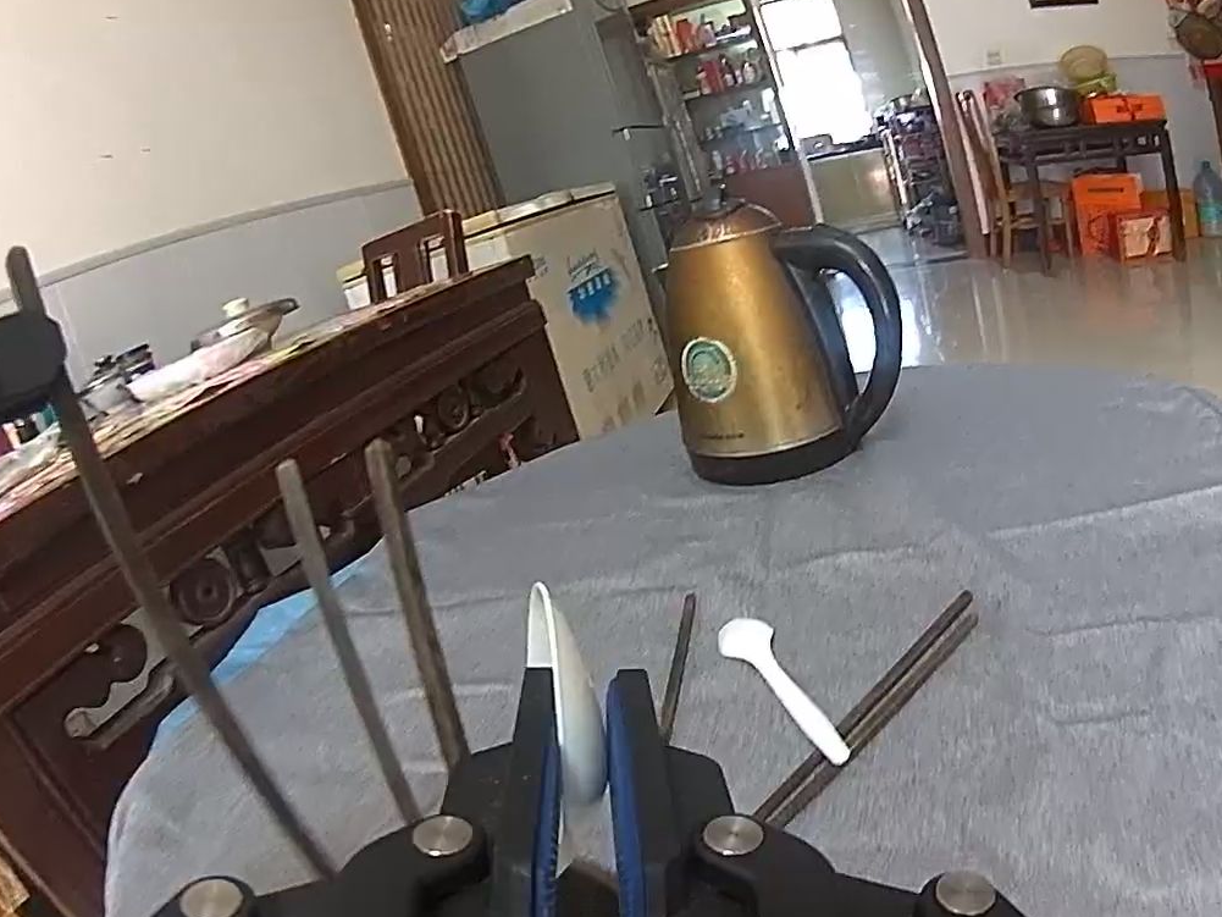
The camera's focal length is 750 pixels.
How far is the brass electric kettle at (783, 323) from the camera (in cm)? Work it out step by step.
True size ≈ 20.0 cm
Opposite edges: (783, 227), (783, 479)
Size in the image = 479 − 227 = 252 px
Depth = focal length × true size ÷ size in the image = 750 × 20.0 ÷ 252 = 59.5 cm
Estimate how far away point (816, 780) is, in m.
0.299
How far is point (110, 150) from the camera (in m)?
1.448
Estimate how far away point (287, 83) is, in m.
2.026
